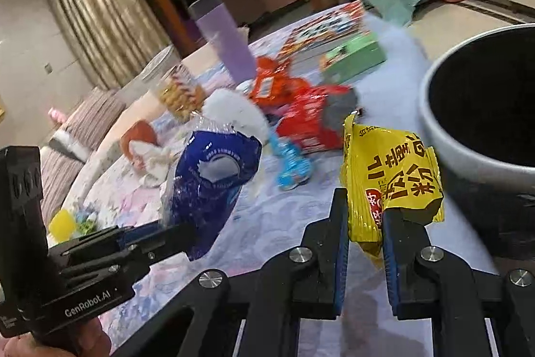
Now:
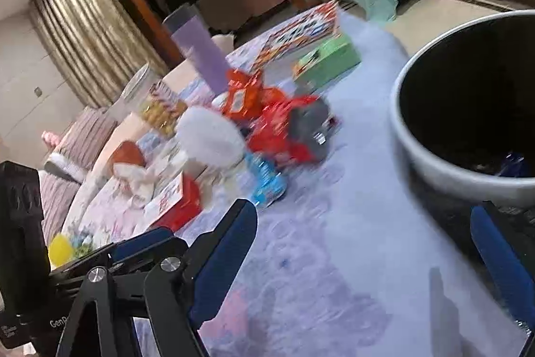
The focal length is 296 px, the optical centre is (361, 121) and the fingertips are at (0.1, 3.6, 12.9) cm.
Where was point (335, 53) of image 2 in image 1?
[363, 50]
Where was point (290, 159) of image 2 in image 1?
[317, 145]
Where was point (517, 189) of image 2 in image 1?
[533, 177]
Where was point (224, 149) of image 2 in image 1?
[250, 133]
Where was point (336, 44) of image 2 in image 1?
[364, 41]
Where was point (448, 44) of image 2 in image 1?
[474, 48]
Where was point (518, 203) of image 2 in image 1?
out of view
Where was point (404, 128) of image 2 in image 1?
[433, 120]
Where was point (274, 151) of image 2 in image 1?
[303, 136]
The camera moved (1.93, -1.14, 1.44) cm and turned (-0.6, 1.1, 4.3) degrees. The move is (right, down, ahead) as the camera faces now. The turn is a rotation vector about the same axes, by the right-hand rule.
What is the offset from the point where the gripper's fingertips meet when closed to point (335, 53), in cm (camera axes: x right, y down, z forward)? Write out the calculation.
Same point in image 1: (363, 50)
Lens distortion: small
With the camera's turn undone = (363, 50) rotated by (0.6, -1.1, -4.3) degrees = (352, 47)
Parallax in x = 352 - 335 = 17 px
Pixels from centre = 352 - 361 = -9 px
Depth = (focal length * move right - pixels from centre * move ahead) / parallax = (296 * 1.93 - (-9) * 1.44) / 17 = (571.28 - (-12.96)) / 17 = 584.24 / 17 = 34.4 cm
Right of the camera = (x - centre x) * depth / focal length = (335 - 361) * 34.4 / 296 = -3.0 cm
Down from the camera = (y - centre y) * depth / focal length = (53 - 121) * 34.4 / 296 = -7.9 cm
From the fingertips = (right, down, depth) - fingertips = (-3.0, -7.9, 34.4) - (0.1, 3.6, 12.9) = (-3.1, -11.5, 21.5) cm
Would the fingertips close on that exact spot? no
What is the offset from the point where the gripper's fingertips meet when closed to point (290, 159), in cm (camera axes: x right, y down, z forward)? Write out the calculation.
Same point in image 1: (317, 145)
Lens distortion: too large to triangulate
Estimated depth: about 25.2 cm
Right of the camera: about -6.3 cm
Down from the camera: about 3.4 cm
From the fingertips = (right, down, depth) - fingertips = (-6.3, 3.4, 25.2) - (0.1, 3.6, 12.9) = (-6.4, -0.2, 12.3) cm
Would the fingertips close on that exact spot? no
